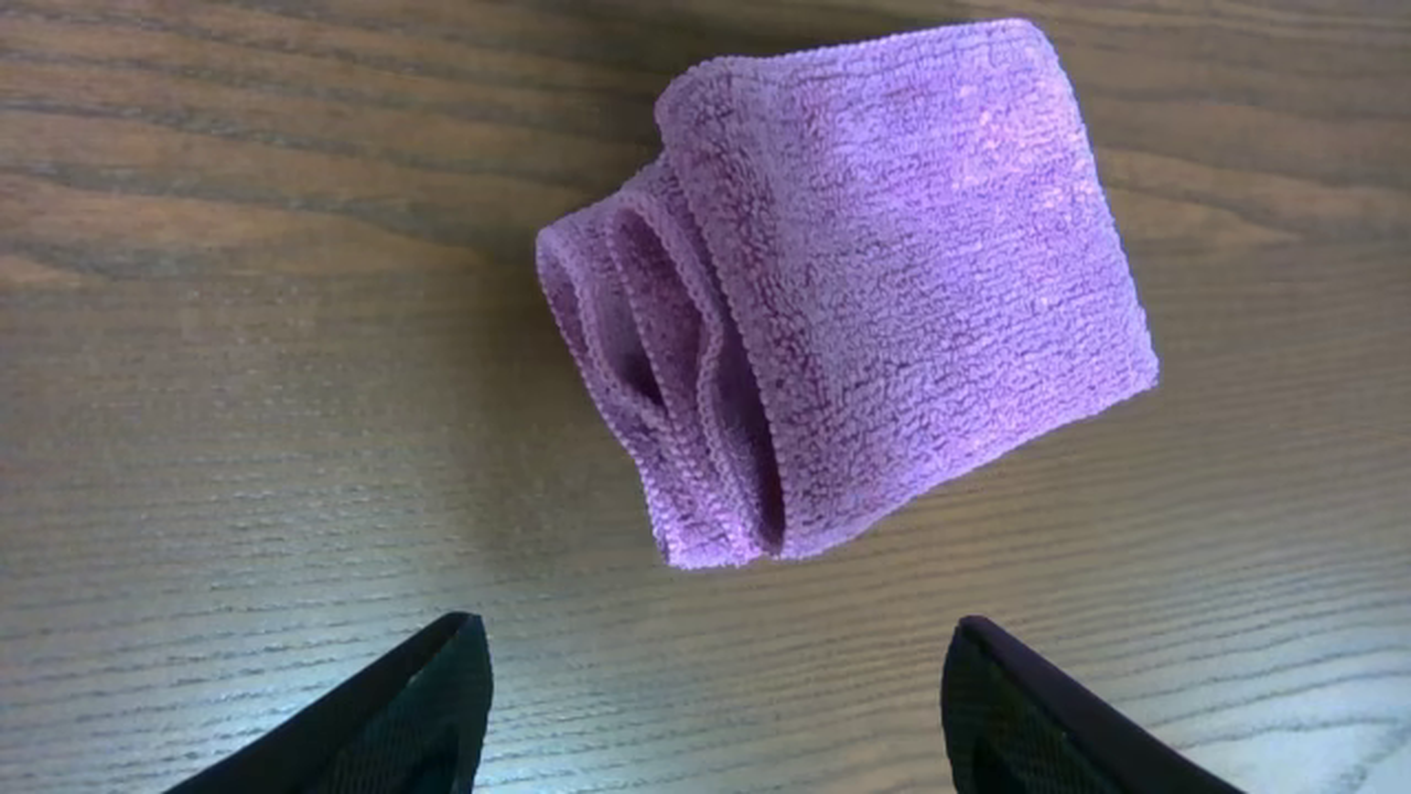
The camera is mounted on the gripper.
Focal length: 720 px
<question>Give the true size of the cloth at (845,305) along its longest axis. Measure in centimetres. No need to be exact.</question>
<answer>14 cm</answer>
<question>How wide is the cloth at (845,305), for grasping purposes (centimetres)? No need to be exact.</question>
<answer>10 cm</answer>
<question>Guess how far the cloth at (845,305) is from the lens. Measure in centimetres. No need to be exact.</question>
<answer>15 cm</answer>
